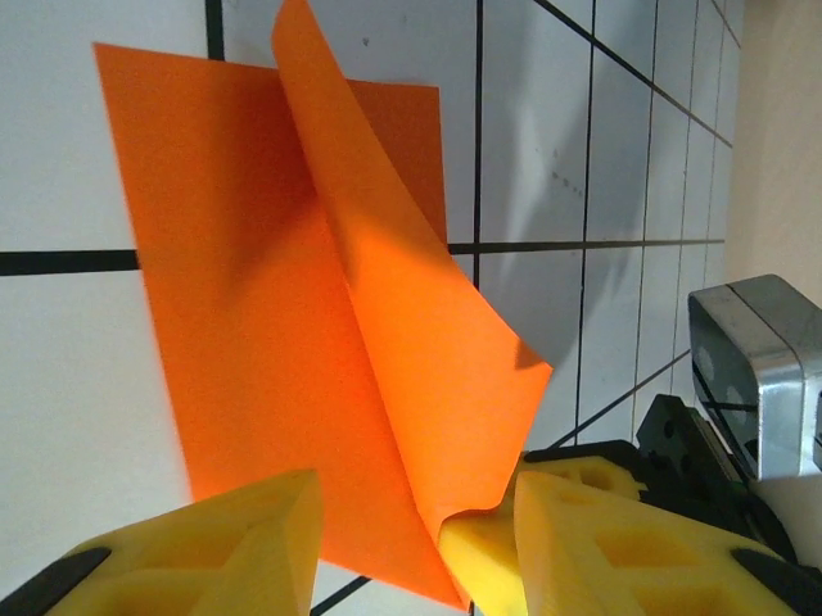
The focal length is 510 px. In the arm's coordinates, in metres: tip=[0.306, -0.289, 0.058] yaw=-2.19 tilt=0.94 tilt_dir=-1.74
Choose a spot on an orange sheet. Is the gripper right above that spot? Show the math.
Orange sheet: at (245, 334)
Spot straight below the gripper: (263, 438)
Offset right in the picture ≈ -0.004 m
Offset up in the picture ≈ 0.026 m
Picture right, in the arm's axes = (cos(yaw), sin(yaw)) = (cos(-2.19), sin(-2.19)) = (-0.580, -0.814)
Picture up, in the arm's axes = (-sin(yaw), cos(yaw)) = (0.814, -0.580)
Move = offset right × picture right + offset up × picture up = -0.004 × (-0.580, -0.814) + 0.026 × (0.814, -0.580) = (0.023, -0.012) m
Goal = tip + move = (0.306, -0.289) + (0.023, -0.012) = (0.329, -0.301) m
Length of the move = √(0.023² + (-0.012)²) = 0.026 m
Lined up (within 0.02 m)? 0.026 ≥ 0.02, so no
